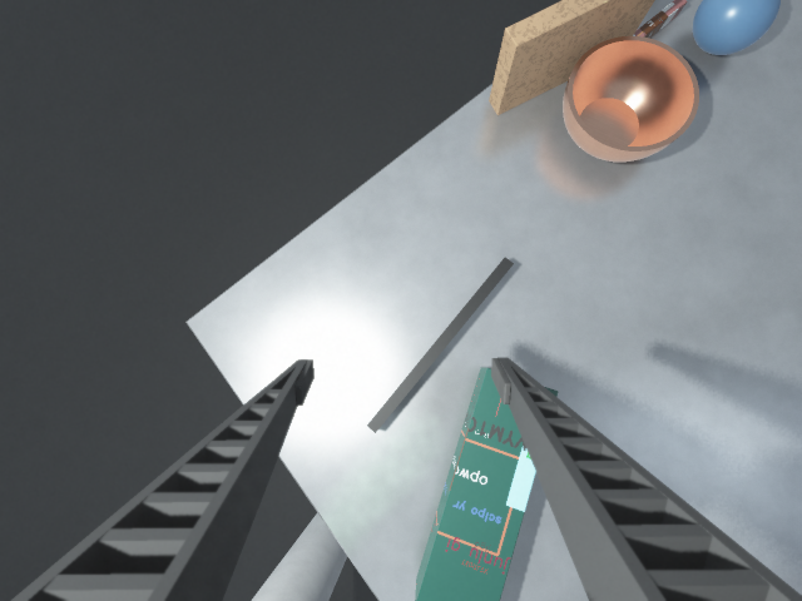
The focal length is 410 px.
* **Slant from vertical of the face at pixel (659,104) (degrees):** 33 deg
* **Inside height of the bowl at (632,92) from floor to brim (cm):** 5.1cm
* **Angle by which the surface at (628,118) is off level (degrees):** 0 deg
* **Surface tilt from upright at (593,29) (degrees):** 0 deg
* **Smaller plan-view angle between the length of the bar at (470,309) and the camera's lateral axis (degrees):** 50 deg
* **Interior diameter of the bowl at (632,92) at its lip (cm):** 10.6cm
